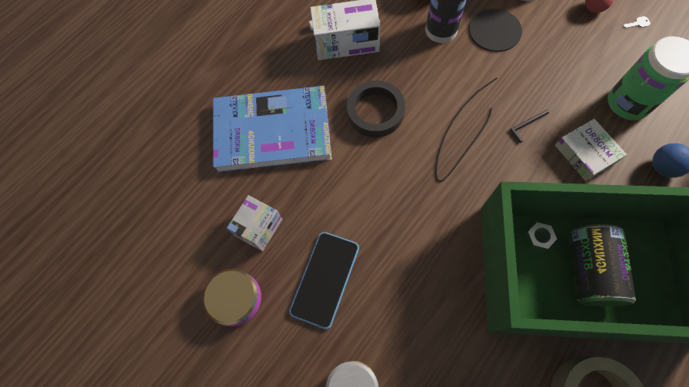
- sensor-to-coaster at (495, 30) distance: 86.7 cm
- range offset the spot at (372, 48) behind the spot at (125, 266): 11.3 cm
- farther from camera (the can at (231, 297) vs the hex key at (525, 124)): The hex key
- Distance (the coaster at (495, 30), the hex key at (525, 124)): 21.0 cm
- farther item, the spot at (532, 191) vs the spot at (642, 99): The spot at (642, 99)
